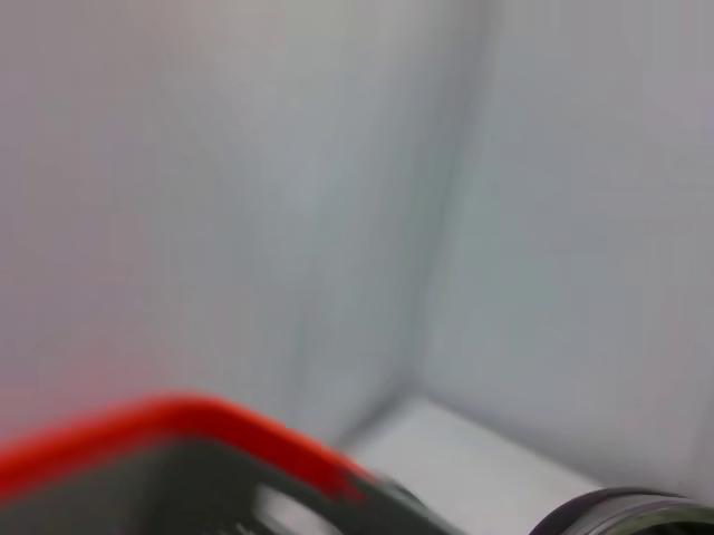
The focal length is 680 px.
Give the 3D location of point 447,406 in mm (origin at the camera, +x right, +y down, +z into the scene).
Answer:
(144, 197, 997)

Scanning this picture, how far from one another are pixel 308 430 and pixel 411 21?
0.377 meters

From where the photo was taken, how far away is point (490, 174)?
91.7 centimetres

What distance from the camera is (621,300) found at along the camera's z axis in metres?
0.875

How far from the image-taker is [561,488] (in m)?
0.865

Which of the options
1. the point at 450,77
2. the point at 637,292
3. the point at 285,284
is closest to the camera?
the point at 285,284

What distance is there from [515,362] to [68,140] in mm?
751

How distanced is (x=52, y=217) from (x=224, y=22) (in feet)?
0.467

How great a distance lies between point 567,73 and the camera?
848 millimetres

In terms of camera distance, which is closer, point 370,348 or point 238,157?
point 238,157

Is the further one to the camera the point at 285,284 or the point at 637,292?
the point at 637,292

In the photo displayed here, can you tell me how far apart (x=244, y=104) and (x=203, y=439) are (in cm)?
21.5

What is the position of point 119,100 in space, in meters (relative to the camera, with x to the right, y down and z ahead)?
(-0.112, -0.084, 0.334)

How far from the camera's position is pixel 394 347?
778mm

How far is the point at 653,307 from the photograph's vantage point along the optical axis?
2.823ft

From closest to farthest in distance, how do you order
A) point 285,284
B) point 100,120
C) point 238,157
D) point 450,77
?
point 100,120, point 238,157, point 285,284, point 450,77

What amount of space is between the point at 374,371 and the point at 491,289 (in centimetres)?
27.6

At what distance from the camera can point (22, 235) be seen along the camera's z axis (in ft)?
1.021

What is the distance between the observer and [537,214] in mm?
900

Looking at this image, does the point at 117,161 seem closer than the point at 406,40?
Yes

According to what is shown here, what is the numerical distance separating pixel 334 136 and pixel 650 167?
1.620 feet

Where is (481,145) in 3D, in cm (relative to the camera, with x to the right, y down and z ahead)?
(17.1, -16.5, 88.5)

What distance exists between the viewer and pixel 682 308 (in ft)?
2.777
